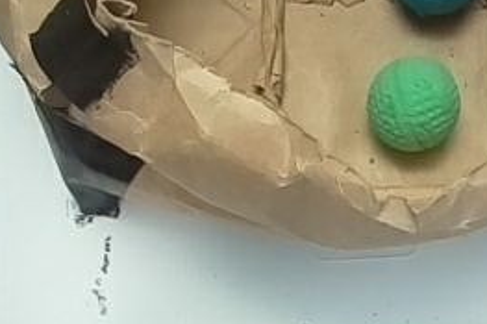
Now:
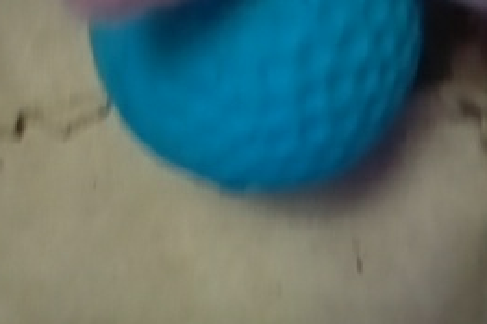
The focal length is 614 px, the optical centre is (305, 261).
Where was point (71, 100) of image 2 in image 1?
out of view
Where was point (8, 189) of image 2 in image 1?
[326, 22]
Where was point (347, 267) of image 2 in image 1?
[449, 54]
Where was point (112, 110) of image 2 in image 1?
out of view
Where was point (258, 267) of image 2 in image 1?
[418, 53]
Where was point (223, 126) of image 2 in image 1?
out of view
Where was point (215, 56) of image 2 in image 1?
out of view
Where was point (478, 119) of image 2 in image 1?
out of view
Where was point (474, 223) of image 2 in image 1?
out of view
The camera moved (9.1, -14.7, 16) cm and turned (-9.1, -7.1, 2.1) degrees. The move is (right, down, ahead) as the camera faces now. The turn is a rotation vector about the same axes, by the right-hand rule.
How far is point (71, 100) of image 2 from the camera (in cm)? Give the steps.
Match in image 1: out of view, so can't triangulate
Estimated depth ≈ 10.2 cm
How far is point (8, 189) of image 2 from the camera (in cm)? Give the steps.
Match in image 1: (326, 22)
Lens distortion: too large to triangulate
Estimated depth ≈ 10.5 cm
